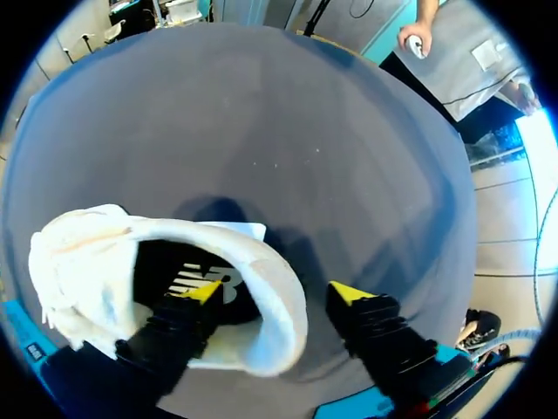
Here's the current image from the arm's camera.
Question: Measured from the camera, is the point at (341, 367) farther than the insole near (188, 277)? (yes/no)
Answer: yes

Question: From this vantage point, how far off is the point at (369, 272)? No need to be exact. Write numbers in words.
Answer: eight inches

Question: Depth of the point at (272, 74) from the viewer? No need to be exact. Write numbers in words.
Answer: eight inches

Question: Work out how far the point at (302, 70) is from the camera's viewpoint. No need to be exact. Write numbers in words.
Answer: eight inches

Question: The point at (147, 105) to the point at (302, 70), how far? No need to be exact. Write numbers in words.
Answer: eight inches

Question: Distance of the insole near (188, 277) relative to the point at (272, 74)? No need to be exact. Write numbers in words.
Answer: ten inches

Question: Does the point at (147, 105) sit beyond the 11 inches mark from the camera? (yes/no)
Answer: no

